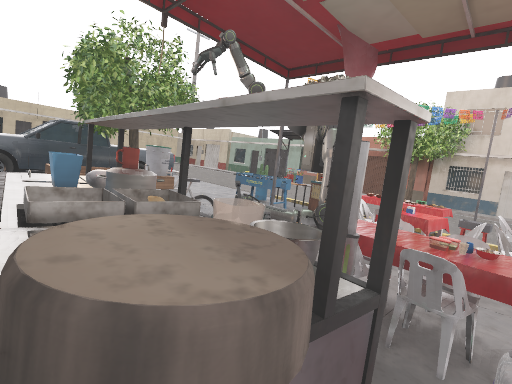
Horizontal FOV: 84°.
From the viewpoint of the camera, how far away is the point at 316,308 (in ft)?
1.761

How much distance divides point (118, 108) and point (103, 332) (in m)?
6.679

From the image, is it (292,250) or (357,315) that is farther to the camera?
(357,315)

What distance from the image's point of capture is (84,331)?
24.0 cm

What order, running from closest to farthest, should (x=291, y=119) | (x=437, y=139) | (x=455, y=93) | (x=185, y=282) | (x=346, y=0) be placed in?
1. (x=185, y=282)
2. (x=291, y=119)
3. (x=346, y=0)
4. (x=437, y=139)
5. (x=455, y=93)

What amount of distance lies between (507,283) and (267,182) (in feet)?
18.029

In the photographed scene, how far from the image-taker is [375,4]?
272.1cm

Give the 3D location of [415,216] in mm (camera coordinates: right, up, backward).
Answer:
(2427, -373, -4324)

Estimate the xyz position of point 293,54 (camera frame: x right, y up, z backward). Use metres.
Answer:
(0.558, 2.046, -4.228)

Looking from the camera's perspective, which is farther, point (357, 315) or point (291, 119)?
point (291, 119)

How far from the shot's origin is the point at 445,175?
14.104m

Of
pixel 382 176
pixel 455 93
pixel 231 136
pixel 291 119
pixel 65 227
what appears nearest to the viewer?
pixel 65 227

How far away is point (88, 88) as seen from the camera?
18.277 feet

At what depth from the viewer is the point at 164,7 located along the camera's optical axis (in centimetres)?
299.5

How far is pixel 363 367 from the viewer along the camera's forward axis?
2.255 feet

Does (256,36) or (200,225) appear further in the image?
(256,36)

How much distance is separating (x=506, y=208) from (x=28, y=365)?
16.718 m

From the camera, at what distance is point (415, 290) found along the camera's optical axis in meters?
1.973

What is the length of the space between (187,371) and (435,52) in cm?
412.1

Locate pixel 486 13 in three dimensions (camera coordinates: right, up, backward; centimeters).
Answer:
(213.5, 165.3, -263.2)

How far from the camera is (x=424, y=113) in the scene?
611mm

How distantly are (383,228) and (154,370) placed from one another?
572 millimetres

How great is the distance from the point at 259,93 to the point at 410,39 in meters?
3.615
